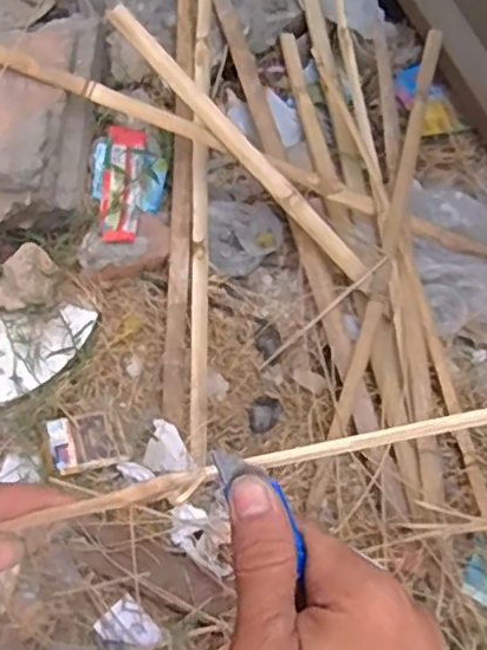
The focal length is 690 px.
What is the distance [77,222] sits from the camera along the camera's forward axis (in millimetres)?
928

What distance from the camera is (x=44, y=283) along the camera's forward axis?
87.6 cm

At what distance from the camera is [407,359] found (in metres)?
0.911

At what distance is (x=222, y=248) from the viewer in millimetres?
977

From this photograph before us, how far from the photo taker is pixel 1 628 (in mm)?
727

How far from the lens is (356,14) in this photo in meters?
1.174

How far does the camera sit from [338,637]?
238mm

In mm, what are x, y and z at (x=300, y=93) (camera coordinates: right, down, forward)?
(81, -361, 1102)

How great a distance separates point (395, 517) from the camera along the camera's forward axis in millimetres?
845

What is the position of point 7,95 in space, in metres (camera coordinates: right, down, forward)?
(-0.309, -0.301, 0.856)

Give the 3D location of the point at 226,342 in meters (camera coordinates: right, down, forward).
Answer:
(-0.029, 0.022, 0.929)

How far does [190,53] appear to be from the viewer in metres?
1.032
